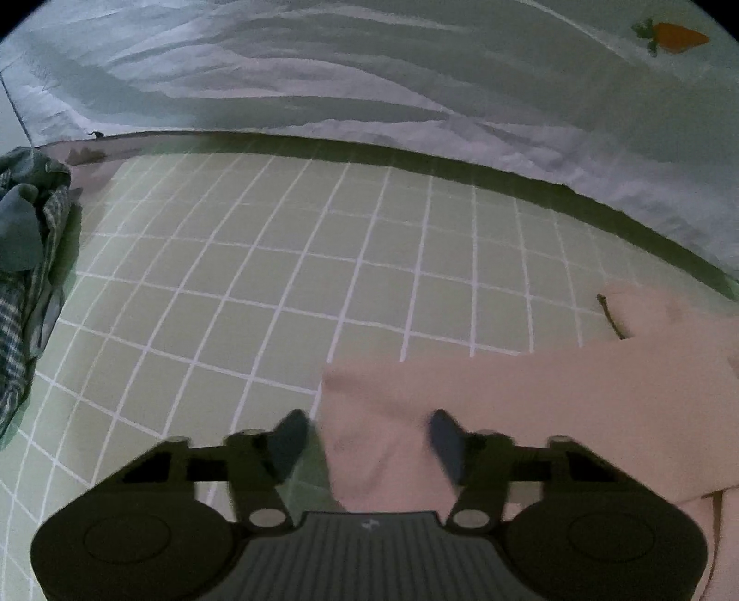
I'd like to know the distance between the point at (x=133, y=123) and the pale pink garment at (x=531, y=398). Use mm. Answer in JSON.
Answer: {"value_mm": 458}
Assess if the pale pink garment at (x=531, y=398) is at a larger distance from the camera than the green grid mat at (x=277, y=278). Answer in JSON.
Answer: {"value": false}
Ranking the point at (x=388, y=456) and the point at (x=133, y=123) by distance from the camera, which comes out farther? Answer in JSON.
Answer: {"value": "point at (x=133, y=123)"}
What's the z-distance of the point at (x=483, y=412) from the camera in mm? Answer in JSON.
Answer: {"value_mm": 179}
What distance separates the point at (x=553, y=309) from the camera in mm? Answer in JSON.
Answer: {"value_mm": 218}
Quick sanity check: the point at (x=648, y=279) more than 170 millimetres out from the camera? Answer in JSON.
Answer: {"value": true}
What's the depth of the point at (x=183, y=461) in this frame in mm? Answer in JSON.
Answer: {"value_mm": 80}
